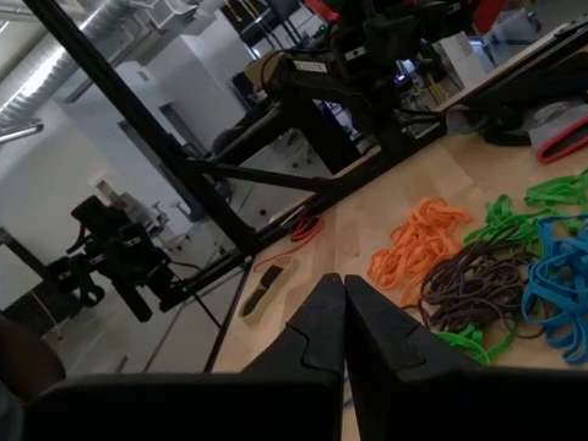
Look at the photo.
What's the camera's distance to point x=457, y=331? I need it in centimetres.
approximately 30.5 cm
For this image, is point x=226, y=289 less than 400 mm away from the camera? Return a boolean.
false
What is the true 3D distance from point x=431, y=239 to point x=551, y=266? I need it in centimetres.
approximately 14.7 cm
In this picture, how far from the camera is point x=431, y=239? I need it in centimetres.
approximately 42.9 cm
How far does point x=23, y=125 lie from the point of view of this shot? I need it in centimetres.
approximately 424.0 cm
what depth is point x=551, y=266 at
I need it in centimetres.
approximately 28.8 cm
